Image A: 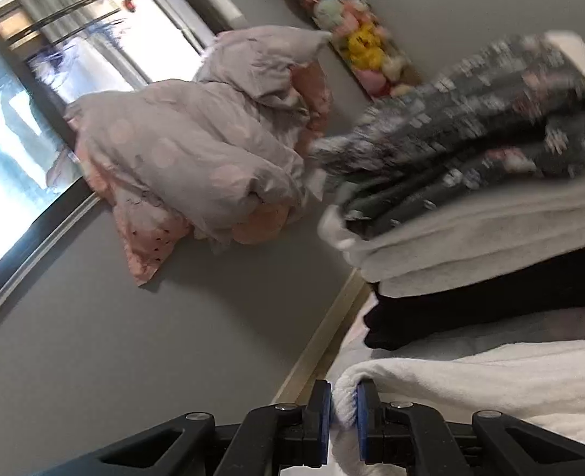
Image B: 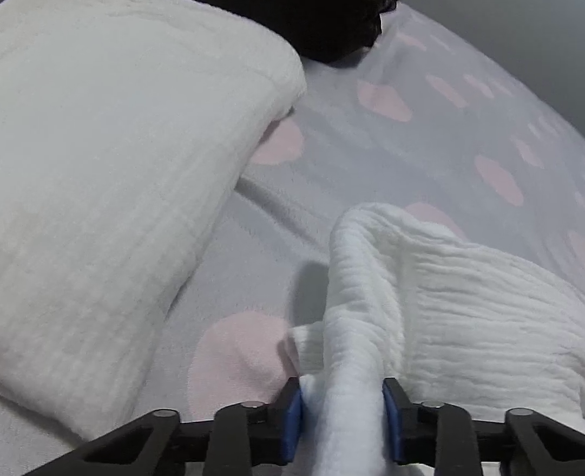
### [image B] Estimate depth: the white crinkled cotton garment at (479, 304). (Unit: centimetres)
14.6cm.

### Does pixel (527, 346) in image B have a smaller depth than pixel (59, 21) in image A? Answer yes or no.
Yes.

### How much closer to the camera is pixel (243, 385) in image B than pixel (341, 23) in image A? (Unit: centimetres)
146.9cm.

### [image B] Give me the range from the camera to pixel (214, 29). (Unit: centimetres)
27.1cm.

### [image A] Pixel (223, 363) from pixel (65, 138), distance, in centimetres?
86.5cm.

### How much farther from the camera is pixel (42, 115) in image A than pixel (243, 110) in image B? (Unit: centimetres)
87.7cm.

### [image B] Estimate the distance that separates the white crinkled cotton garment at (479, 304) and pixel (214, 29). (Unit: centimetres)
25.9cm.

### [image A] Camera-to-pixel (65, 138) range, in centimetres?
109.8cm.

